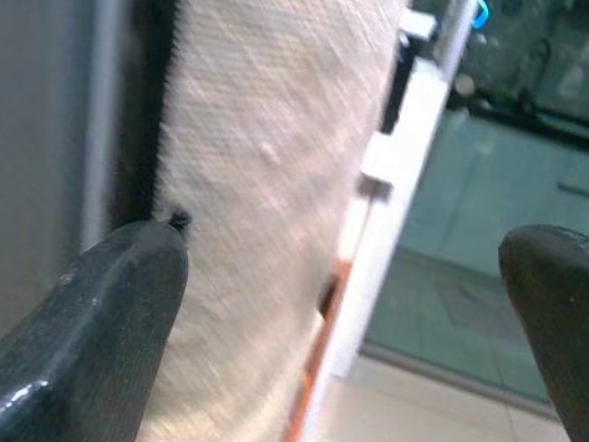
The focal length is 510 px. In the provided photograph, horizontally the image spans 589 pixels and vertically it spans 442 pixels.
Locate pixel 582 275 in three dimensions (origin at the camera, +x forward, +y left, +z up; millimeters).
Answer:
(75, -43, -8)

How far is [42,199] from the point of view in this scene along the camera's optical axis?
117mm

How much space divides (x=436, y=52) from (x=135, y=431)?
101.5 centimetres

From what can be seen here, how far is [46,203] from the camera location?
11.7 centimetres

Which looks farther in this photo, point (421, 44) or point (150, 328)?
point (421, 44)

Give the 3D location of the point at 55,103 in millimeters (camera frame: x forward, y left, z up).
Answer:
(105, 49, 24)

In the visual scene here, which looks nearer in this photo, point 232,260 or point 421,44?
point 232,260

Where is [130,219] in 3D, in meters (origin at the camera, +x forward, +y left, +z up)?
(0.108, 0.034, 0.000)

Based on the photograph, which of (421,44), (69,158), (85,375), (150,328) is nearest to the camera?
(85,375)

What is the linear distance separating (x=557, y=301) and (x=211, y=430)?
100 millimetres

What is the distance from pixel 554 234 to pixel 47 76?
0.101 meters

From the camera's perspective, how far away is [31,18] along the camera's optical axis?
9.7 cm

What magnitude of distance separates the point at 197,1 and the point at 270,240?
0.199ft

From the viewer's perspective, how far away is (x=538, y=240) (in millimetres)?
88

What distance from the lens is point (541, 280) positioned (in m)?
0.086

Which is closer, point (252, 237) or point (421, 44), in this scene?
point (252, 237)

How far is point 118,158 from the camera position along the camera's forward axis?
0.102 meters

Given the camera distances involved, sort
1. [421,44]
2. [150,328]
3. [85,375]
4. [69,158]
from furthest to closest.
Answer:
[421,44] > [69,158] > [150,328] > [85,375]

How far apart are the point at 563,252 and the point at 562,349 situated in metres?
0.015

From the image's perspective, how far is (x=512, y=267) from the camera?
9.6cm

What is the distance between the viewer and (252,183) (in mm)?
113

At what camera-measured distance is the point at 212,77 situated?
96 mm

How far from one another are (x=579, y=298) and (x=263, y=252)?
7.3 cm
